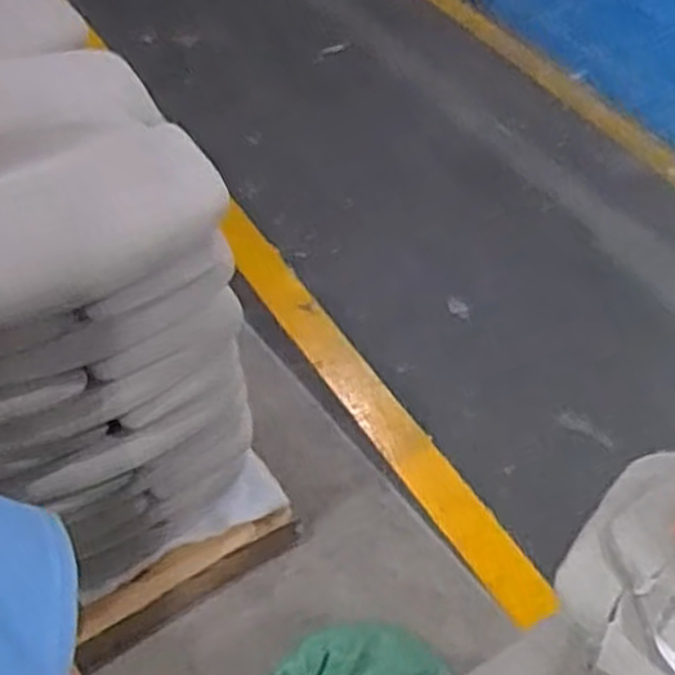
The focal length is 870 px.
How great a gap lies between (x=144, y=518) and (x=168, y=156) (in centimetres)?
58.4

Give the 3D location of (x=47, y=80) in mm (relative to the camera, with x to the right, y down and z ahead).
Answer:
(-379, -335, 1111)

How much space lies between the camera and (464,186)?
2.404 metres

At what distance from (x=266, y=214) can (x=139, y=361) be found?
4.410ft

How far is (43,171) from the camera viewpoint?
1.015 m

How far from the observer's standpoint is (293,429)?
5.914 ft

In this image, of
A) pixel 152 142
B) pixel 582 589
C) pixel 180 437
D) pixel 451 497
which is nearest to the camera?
pixel 582 589

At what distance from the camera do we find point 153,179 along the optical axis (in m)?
1.045

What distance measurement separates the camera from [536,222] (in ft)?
7.541

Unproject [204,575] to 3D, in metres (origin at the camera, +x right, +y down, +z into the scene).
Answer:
(-0.229, 0.408, 1.484)

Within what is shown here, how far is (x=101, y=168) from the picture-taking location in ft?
3.393

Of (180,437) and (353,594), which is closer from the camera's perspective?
(180,437)

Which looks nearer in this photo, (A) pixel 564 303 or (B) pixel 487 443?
(B) pixel 487 443

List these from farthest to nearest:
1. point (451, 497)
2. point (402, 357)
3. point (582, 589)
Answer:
1. point (402, 357)
2. point (451, 497)
3. point (582, 589)

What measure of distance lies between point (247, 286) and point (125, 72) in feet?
2.696

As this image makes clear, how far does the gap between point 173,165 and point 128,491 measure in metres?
0.485

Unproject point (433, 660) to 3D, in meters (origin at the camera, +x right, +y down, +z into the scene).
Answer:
(0.102, 0.345, 0.939)

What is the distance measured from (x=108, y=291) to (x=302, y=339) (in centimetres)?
98.7

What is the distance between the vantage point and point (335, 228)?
2.283 meters

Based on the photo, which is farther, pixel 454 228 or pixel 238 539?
pixel 454 228

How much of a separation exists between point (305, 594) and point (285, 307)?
66.4 cm

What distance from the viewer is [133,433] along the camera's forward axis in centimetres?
116.6

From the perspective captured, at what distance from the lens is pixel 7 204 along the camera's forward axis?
0.992 metres
